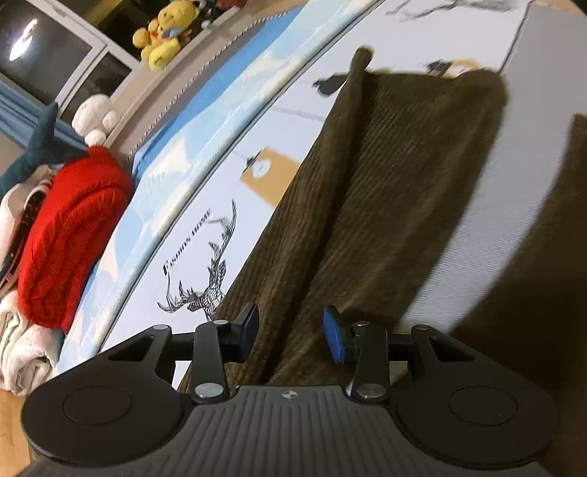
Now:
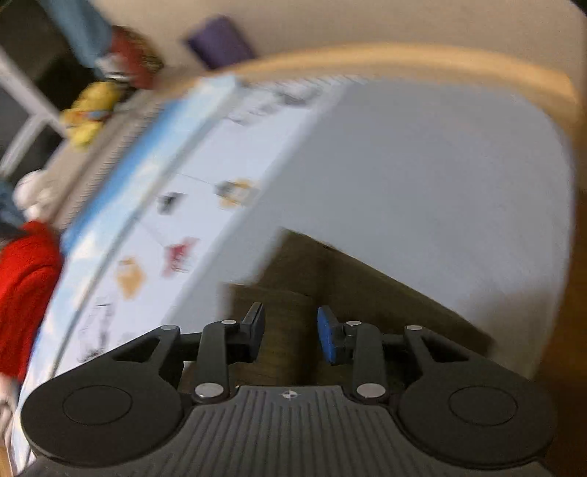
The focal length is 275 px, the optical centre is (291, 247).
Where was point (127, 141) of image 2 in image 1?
[214, 59]
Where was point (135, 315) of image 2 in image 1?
hidden
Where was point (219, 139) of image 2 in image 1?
[386, 27]
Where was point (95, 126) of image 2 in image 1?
[175, 43]
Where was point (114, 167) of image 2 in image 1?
[201, 81]
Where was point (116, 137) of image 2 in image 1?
[200, 55]
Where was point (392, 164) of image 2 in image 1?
out of view
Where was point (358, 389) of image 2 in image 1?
on the gripper
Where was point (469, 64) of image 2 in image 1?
out of view
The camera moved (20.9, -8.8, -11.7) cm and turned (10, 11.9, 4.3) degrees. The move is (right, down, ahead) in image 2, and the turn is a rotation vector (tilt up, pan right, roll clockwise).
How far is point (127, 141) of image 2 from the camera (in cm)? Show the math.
Match in image 1: (214, 59)
Lens distortion: too large to triangulate
Depth ≈ 106.0 cm
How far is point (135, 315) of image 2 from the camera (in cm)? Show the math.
Match in image 1: hidden, so can't triangulate
Depth ≈ 38.2 cm
